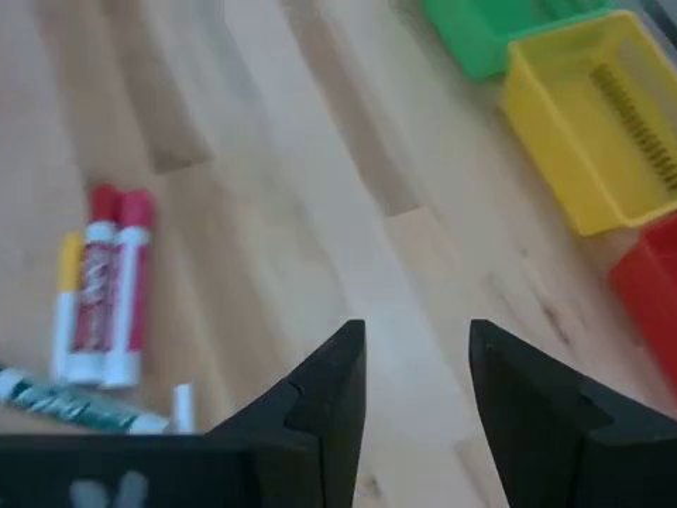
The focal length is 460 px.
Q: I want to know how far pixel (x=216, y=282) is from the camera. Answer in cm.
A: ~29.5 cm
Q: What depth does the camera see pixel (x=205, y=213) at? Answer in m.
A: ~0.310 m
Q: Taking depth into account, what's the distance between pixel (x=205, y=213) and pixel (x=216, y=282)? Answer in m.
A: ~0.049 m
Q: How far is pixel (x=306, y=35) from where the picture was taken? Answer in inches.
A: ~14.5 in
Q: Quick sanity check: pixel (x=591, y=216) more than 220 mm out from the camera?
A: Yes
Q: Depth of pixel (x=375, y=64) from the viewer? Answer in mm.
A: ~364 mm
